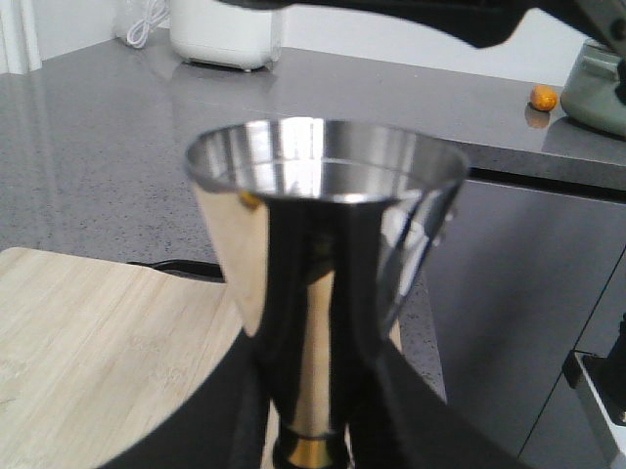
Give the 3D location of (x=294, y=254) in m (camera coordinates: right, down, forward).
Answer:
(-0.003, 0.006, 0.067)

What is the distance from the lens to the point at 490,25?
12.8cm

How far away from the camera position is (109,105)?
0.689m

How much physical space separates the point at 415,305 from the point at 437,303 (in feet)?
1.835

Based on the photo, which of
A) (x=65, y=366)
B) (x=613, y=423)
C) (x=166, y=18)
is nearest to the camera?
(x=65, y=366)

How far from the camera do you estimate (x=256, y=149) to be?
0.099 meters

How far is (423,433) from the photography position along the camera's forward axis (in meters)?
0.066

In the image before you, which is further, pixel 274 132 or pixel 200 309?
pixel 200 309

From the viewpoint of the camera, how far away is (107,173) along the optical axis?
503 mm

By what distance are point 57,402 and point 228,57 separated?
78.8 centimetres

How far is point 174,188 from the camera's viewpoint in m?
0.493

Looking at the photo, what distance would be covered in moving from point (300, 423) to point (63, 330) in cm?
23.8

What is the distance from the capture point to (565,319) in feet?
2.870

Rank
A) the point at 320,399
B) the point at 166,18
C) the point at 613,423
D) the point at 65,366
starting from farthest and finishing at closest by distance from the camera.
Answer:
the point at 166,18 → the point at 613,423 → the point at 65,366 → the point at 320,399

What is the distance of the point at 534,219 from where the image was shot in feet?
2.604

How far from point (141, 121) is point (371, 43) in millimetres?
768

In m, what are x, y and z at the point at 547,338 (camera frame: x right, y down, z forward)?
(0.432, 0.229, 0.900)

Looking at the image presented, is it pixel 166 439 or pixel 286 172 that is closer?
pixel 166 439

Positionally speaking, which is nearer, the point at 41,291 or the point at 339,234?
the point at 339,234

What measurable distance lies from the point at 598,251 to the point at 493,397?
1.240 feet

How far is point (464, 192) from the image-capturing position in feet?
2.587

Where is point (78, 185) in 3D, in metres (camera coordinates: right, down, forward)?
(-0.228, -0.029, 0.472)

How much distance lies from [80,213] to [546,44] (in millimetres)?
1167
